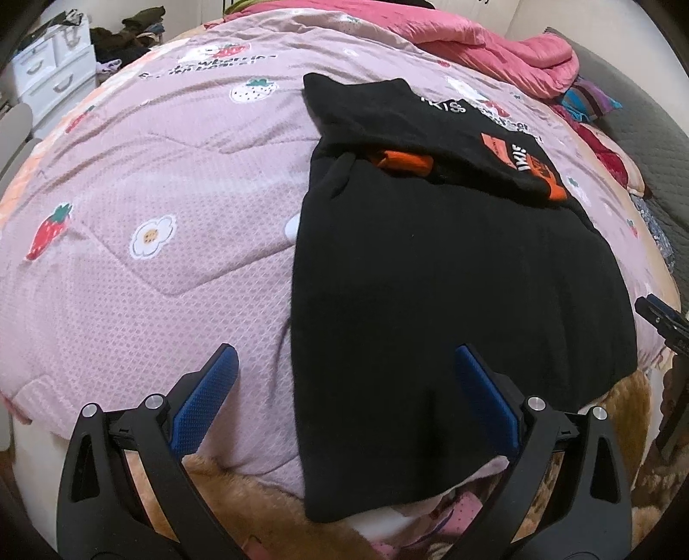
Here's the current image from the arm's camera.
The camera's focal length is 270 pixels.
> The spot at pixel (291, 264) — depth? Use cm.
14.9 centimeters
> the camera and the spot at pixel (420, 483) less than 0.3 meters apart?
yes
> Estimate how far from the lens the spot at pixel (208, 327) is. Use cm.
12.5 centimeters
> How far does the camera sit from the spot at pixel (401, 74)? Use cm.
39.0 centimeters
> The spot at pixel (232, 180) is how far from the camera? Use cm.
17.5 centimeters
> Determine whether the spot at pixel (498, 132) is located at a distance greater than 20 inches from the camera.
no
